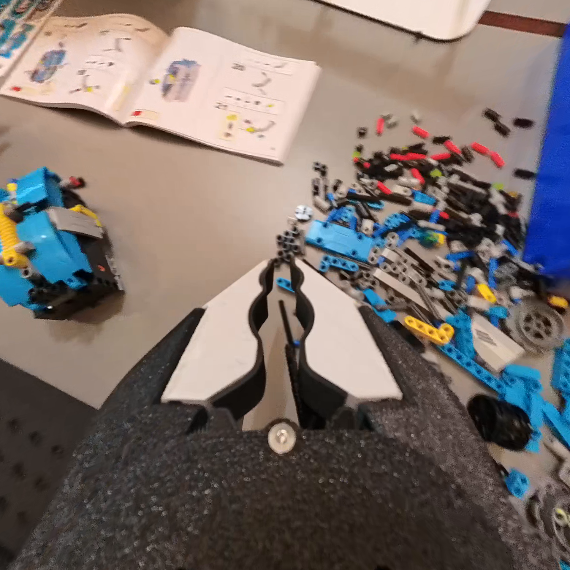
the camera and the bin located at <552, 185> more than 10 centimeters apart?
Yes
Tell me by how much the booklet located at <172, 80> is farther from the camera than the vehicle located at <46, 246>.
8.0 centimeters
Which sits closer to the camera, point <20, 162> or point <80, 11>, in this frame?
Point <20, 162>
Determine whether point <458, 169> is located at a distance greater than 10 centimeters from the camera.
Yes
Where along the depth axis is point <106, 462>, counting from the camera?
5.1 centimeters
Is point <156, 266> nearer to the camera than point <138, 3>, or the other way round?
Point <156, 266>
Give the depth of point <9, 39> relative to the camera.
31.1 centimeters
